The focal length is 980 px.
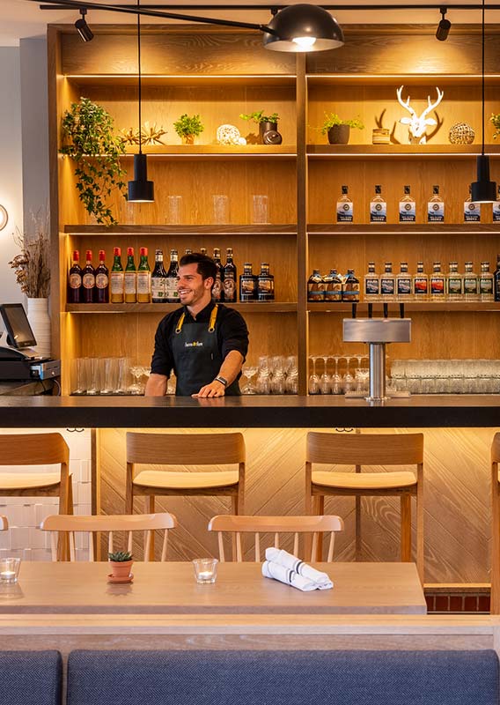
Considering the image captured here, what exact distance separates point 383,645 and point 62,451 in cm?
231

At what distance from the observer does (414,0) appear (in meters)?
5.54

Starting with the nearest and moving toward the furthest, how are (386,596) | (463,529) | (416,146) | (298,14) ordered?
1. (386,596)
2. (298,14)
3. (463,529)
4. (416,146)

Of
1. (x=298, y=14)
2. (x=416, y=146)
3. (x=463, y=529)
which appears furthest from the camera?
(x=416, y=146)

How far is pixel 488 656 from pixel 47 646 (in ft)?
2.67

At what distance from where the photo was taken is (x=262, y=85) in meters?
6.27

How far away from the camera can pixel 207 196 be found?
6371 mm

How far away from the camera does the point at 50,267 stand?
5965 mm

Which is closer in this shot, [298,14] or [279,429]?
[298,14]

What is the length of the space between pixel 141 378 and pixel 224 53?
2037 mm

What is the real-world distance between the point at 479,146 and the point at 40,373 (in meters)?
2.95

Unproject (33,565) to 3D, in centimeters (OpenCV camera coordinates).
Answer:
(-61, 60, 277)

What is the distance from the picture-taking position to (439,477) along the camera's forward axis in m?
4.52

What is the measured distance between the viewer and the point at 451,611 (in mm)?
4555

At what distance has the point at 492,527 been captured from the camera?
4.03 m

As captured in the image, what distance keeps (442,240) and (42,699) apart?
5.02 meters

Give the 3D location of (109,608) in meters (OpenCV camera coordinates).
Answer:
(-0.33, 0.61, 2.33)

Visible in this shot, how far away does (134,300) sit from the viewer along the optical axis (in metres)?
6.11

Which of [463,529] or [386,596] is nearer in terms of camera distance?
[386,596]

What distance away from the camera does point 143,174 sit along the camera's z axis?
200 inches

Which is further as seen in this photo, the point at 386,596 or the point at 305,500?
the point at 305,500

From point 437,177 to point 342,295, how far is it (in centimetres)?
105

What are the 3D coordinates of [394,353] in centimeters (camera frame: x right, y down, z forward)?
(94, 1, 633)
